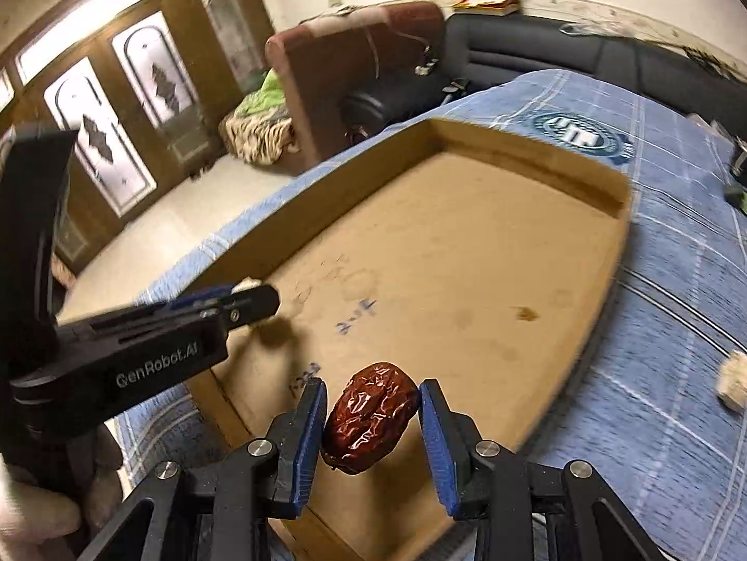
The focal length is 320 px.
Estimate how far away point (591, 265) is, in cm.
17.8
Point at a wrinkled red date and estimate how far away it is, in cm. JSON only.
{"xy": [369, 416], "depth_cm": 10.6}
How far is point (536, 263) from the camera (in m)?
0.188
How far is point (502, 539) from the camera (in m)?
0.046
